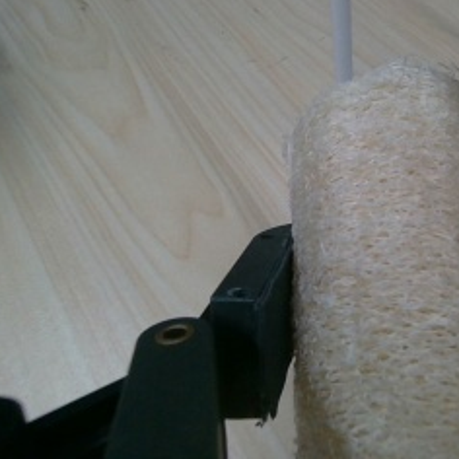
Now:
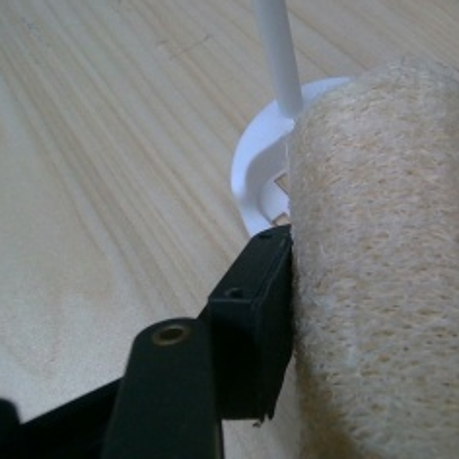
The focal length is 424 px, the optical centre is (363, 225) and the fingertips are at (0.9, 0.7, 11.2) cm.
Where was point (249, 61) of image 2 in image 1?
[312, 75]
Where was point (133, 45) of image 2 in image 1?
[233, 62]
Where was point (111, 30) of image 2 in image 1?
[218, 51]
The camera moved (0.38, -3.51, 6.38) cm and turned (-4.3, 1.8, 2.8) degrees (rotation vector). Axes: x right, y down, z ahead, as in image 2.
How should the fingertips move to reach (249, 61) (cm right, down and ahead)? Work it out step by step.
Same point in image 1: (312, 75)
Lens distortion: small
Corrected for the turn = (312, 75) rotated by (4.3, -1.8, -2.8) degrees = (288, 40)
Shift in x = 288 - 249 = 39 px
Pixels from centre = 288 - 363 = -75 px
Depth = (focal length * move right - pixels from centre * move ahead) / shift = (424 * 0.38 - (-75) * 6.38) / 39 = (161.12 - (-478.5)) / 39 = 639.62 / 39 = 16.4 cm
Right of the camera = (x - centre x) * depth / focal length = (249 - 363) * 16.4 / 424 = -4.4 cm
Down from the camera = (y - centre y) * depth / focal length = (61 - 225) * 16.4 / 424 = -6.3 cm
From the fingertips = (right, down, depth) - fingertips = (-4.4, -6.3, 16.4) - (0.9, 0.7, 11.2) = (-5.3, -7.0, 5.2) cm
Would closing now pinch that exact spot? no
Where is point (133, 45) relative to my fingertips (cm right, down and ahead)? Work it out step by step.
Same point in image 1: (233, 62)
Lens distortion: small
Corrected for the turn = (233, 62) rotated by (4.3, -1.8, -2.8) degrees = (205, 30)
Shift in x = 205 - 133 = 72 px
Pixels from centre = 205 - 363 = -158 px
Depth = (focal length * move right - pixels from centre * move ahead) / shift = (424 * 0.38 - (-158) * 6.38) / 72 = (161.12 - (-1008.04)) / 72 = 1169.16 / 72 = 16.2 cm
Right of the camera = (x - centre x) * depth / focal length = (133 - 363) * 16.2 / 424 = -8.8 cm
Down from the camera = (y - centre y) * depth / focal length = (45 - 225) * 16.2 / 424 = -6.9 cm
From the fingertips = (right, down, depth) - fingertips = (-8.8, -6.9, 16.2) - (0.9, 0.7, 11.2) = (-9.7, -7.6, 5.0) cm
Would closing now pinch that exact spot? no
